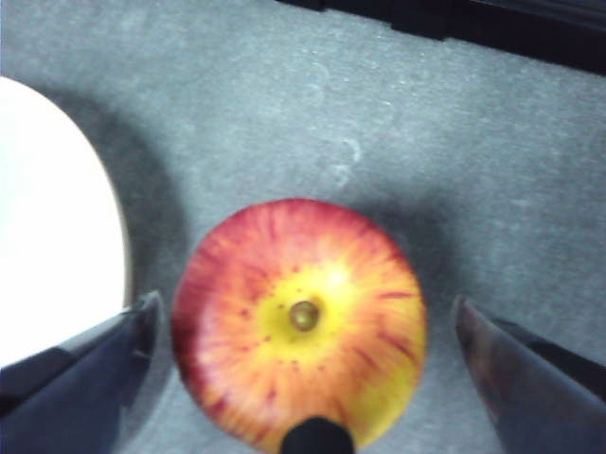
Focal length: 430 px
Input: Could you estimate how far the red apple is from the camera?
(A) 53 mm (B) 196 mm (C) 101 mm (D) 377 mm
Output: (C)
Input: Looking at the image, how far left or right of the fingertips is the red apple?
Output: Left 3 mm
